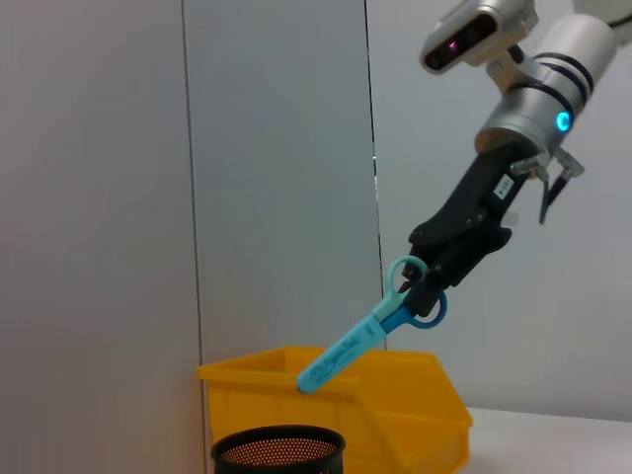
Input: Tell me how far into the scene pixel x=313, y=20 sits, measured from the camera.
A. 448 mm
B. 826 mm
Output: B.
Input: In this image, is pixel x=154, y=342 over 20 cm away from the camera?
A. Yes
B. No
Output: A.
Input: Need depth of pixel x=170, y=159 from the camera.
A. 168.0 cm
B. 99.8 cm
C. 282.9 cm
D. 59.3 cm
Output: D.
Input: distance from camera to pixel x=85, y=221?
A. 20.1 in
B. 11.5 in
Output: A.
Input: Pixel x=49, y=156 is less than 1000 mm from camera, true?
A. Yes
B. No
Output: A.
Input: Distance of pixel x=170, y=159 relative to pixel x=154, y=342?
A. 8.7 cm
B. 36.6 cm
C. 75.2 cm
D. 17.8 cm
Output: D.
